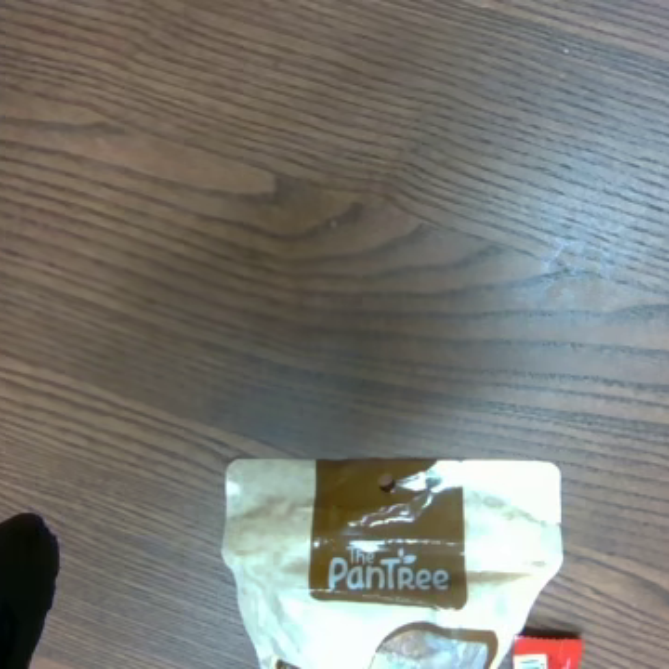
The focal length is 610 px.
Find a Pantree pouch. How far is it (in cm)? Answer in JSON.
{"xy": [393, 554], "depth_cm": 27.1}
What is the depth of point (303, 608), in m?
0.27
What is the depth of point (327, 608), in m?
0.27
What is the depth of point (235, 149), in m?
0.27
